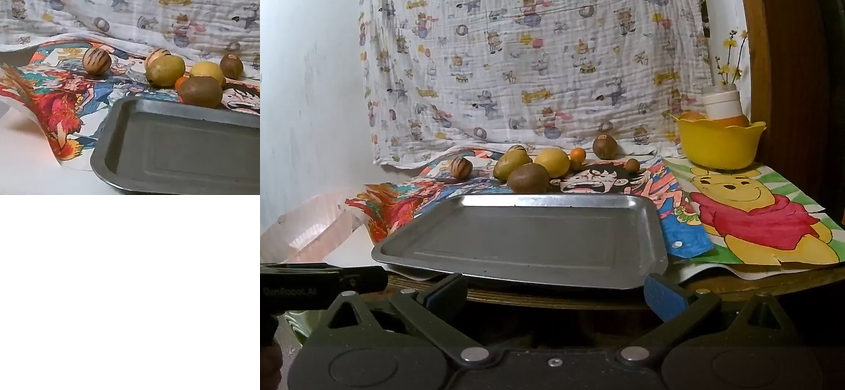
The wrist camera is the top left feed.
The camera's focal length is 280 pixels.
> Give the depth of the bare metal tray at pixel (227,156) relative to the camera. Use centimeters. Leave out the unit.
30.0
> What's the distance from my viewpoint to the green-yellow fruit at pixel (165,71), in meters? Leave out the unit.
0.453
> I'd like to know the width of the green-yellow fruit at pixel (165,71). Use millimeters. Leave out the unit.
67
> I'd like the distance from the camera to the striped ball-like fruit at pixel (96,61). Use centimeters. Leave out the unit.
45.4
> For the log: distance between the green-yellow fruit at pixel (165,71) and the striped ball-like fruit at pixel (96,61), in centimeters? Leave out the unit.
11.8
